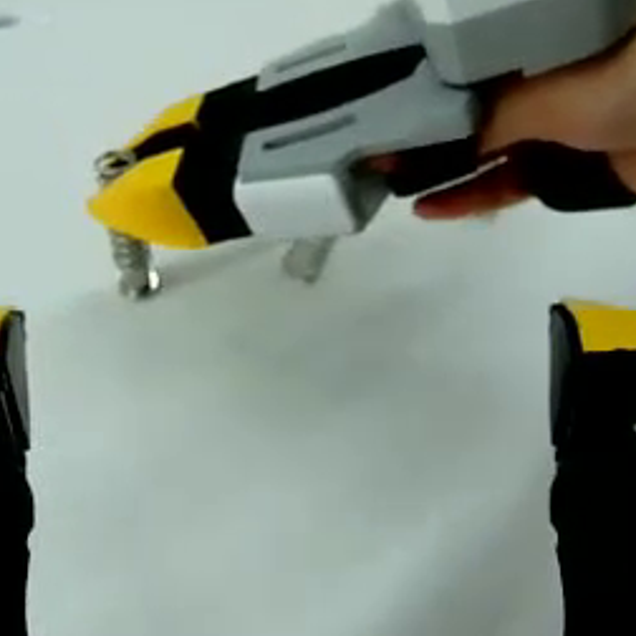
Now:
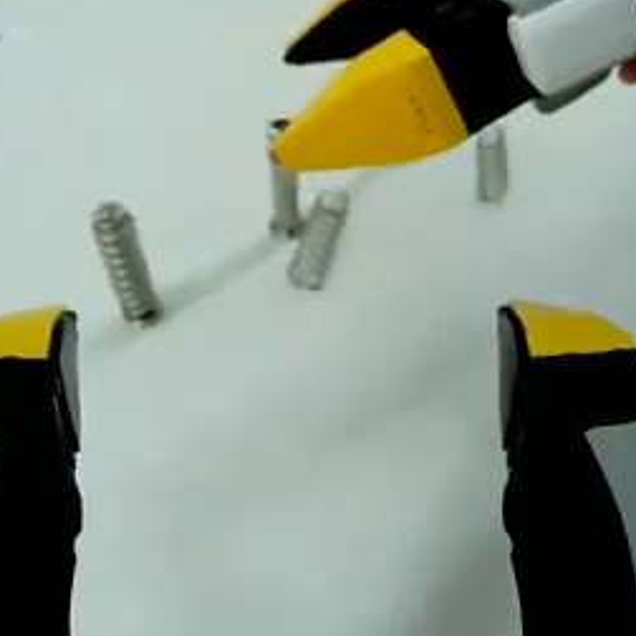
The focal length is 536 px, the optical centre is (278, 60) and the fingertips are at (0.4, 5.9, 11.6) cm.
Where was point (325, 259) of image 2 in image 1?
[321, 252]
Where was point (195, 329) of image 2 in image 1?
[190, 311]
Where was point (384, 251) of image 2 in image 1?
[379, 251]
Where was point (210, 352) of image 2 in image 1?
[205, 335]
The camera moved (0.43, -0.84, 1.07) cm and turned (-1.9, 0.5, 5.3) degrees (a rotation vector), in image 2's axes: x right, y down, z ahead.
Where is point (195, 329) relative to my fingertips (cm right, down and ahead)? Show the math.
Same point in image 1: (190, 311)
Lens distortion: too large to triangulate
Estimated depth ≈ 19.1 cm
Right of the camera ≈ -3.3 cm
Down from the camera ≈ 10.6 cm
Offset = (right, down, depth) - fingertips = (-3.3, 10.6, 19.1) - (0.4, 5.9, 11.6) = (-3.7, 4.7, 7.5) cm
Between the fingers? no
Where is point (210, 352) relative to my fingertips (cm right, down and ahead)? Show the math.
Same point in image 1: (205, 335)
Lens distortion: too large to triangulate
Estimated depth ≈ 18.1 cm
Right of the camera ≈ -2.6 cm
Down from the camera ≈ 11.1 cm
Offset = (right, down, depth) - fingertips = (-2.6, 11.1, 18.1) - (0.4, 5.9, 11.6) = (-3.0, 5.2, 6.5) cm
Between the fingers? no
